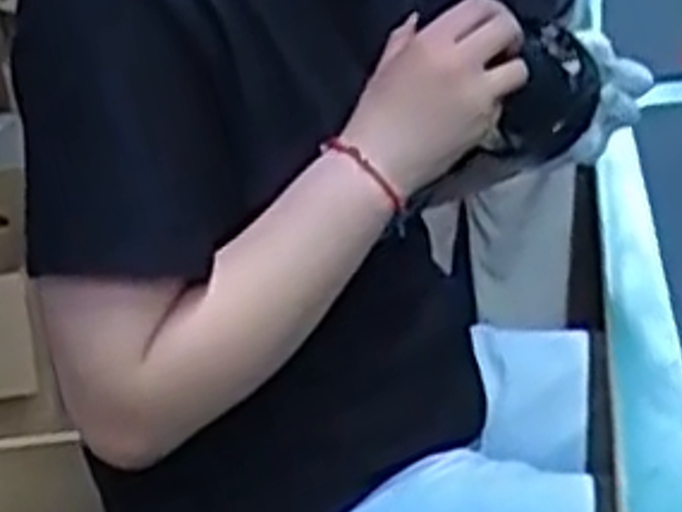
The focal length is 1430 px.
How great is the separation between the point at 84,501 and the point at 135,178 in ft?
2.189

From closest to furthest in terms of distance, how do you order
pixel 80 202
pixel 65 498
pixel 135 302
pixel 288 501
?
pixel 135 302 → pixel 288 501 → pixel 80 202 → pixel 65 498

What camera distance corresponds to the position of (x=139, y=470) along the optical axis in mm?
859

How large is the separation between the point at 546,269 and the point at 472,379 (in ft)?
3.006

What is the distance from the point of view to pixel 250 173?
1.047 meters

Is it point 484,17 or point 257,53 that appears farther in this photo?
point 257,53

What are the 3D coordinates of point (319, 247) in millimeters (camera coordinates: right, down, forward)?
(-13, -5, 838)

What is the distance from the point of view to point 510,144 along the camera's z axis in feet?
3.110

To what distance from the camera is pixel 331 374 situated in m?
0.889

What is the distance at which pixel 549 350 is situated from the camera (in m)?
1.134

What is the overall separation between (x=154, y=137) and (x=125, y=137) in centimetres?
2.2

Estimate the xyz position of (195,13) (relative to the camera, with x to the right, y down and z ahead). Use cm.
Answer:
(-9.0, -15.0, 88.2)

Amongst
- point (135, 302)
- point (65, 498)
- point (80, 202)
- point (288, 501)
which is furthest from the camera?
point (65, 498)

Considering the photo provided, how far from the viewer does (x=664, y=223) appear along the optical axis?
1023 mm

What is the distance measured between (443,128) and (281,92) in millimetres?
182

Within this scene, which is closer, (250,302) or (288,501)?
(250,302)

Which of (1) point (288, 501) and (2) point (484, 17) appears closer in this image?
(2) point (484, 17)

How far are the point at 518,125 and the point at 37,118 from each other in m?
0.332

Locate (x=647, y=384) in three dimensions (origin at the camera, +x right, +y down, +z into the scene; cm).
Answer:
(16.9, 7.1, 80.8)

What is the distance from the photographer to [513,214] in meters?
1.892

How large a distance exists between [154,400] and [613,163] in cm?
45.0

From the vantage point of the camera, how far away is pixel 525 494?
949mm

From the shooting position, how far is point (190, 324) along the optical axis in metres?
0.808
